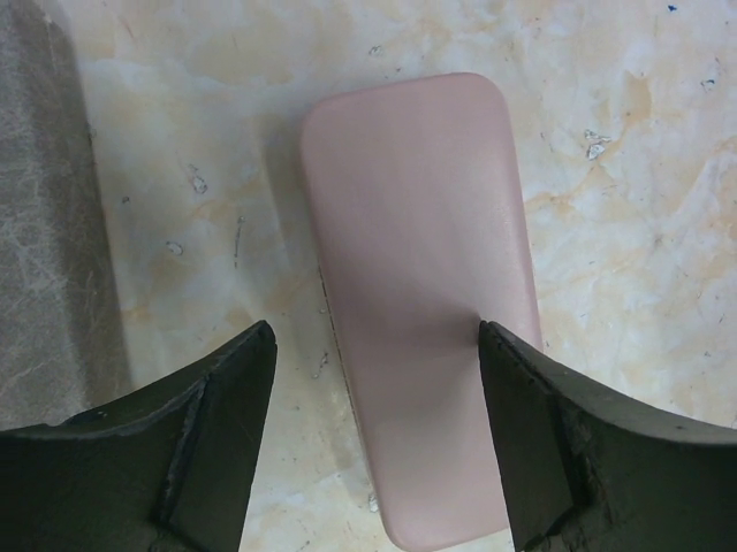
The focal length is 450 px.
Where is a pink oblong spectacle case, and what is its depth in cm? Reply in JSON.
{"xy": [410, 161], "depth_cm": 13.9}
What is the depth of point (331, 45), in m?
0.16
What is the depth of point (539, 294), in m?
0.19
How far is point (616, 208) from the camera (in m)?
0.19
